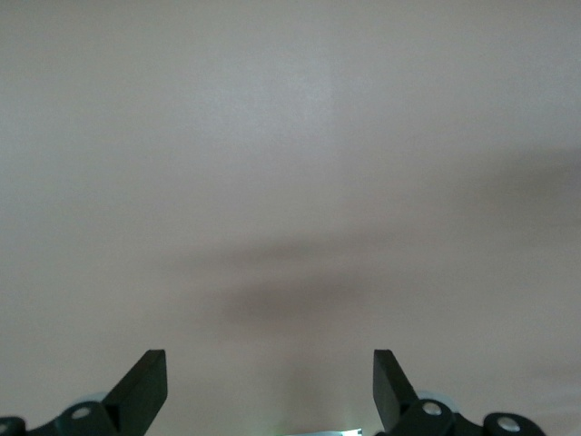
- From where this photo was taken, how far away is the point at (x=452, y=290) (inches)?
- Around 25.3 inches.
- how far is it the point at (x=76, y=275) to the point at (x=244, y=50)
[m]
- Best guess: 0.482 metres.
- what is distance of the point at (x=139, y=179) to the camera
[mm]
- It's 589 millimetres away.
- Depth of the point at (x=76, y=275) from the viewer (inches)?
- 24.3 inches or so.
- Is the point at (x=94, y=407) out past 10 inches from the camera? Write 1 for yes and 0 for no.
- 0
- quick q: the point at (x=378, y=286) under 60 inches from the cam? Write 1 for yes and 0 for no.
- 1
